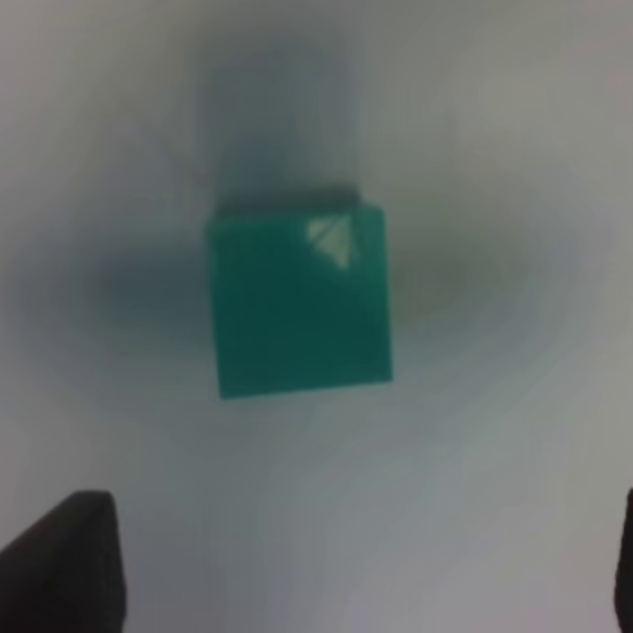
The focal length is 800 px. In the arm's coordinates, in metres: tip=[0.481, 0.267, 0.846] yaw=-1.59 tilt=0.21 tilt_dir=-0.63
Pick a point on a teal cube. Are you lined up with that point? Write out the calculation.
Teal cube: pixel (300, 300)
Spot straight below the gripper: (342, 399)
Offset right in the picture: about -0.008 m
Offset up in the picture: about 0.023 m
Picture right, in the arm's axes = (cos(yaw), sin(yaw)) = (cos(-1.59), sin(-1.59)) = (-0.019, -1.000)
Picture up, in the arm's axes = (-sin(yaw), cos(yaw)) = (1.000, -0.019)
Move = offset right * picture right + offset up * picture up = -0.008 * (-0.019, -1.000) + 0.023 * (1.000, -0.019) = (0.023, 0.008) m
Goal = tip + move = (0.481, 0.267) + (0.023, 0.008) = (0.504, 0.275) m
Length of the move = sqrt(0.023^2 + 0.008^2) = 0.024 m
Lined up (within 0.02 m)? 0.024 >= 0.02, so no
